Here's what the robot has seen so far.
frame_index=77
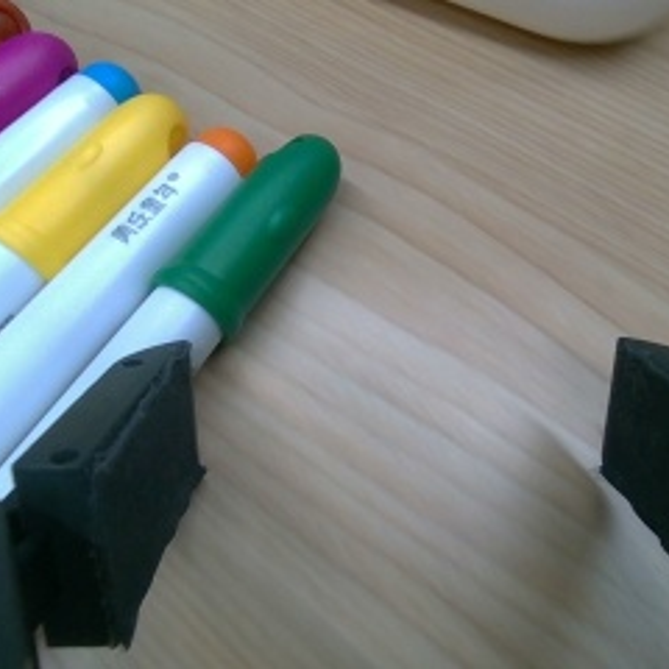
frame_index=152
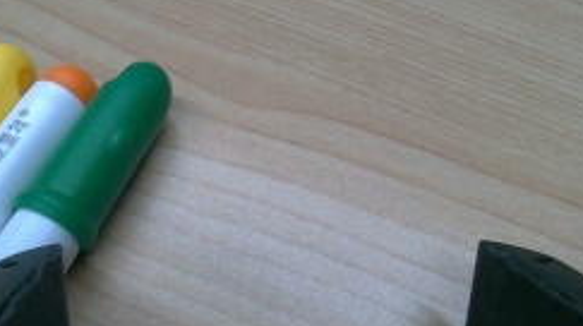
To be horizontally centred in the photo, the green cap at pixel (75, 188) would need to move right.
